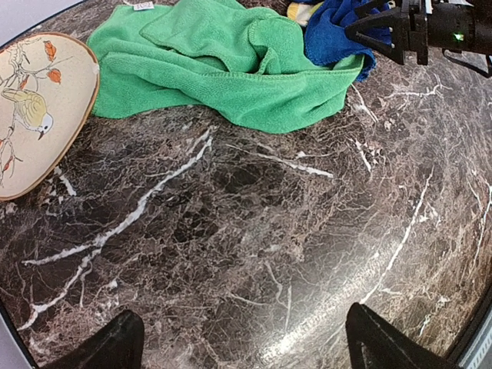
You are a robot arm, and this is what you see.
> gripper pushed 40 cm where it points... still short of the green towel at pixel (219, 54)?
No
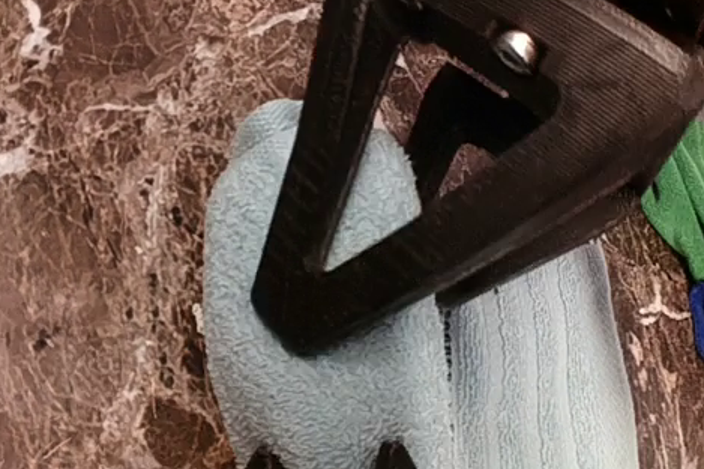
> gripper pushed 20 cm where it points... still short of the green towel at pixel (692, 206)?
No
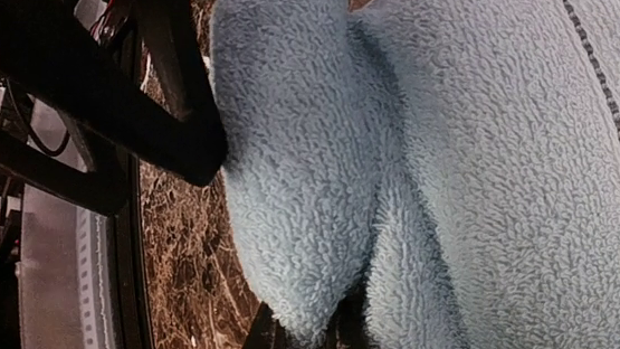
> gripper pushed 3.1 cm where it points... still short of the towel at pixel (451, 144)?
No
